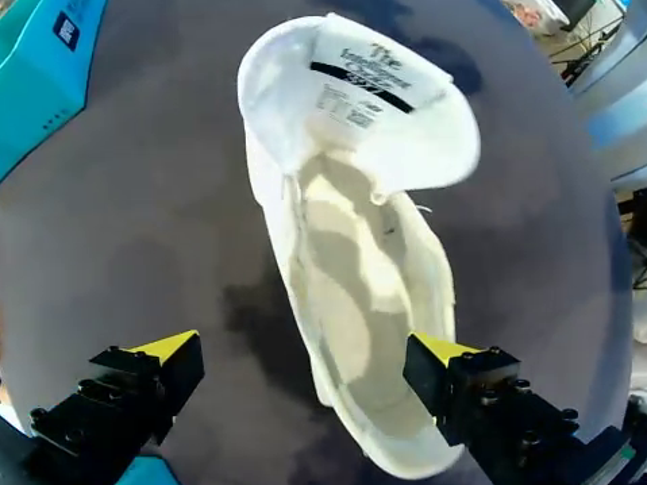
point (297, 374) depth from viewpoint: 0.210 m
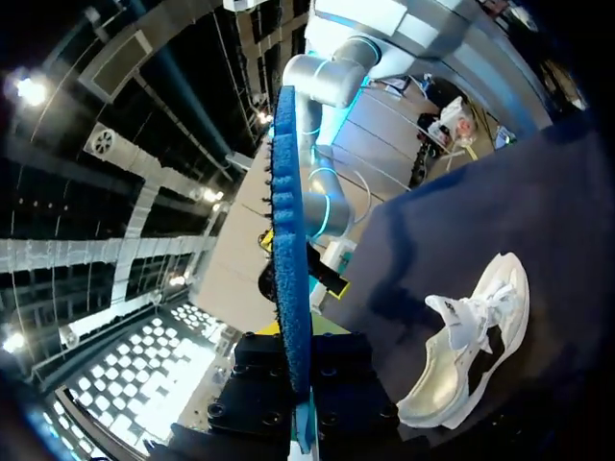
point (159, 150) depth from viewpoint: 4.066 m
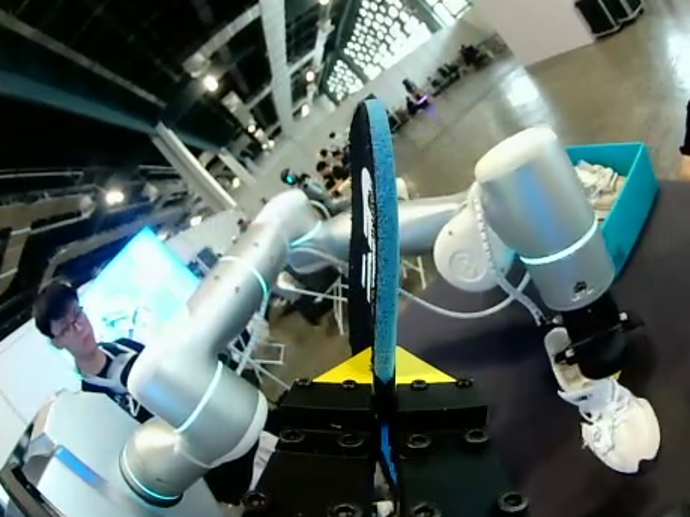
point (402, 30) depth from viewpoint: 6.078 m
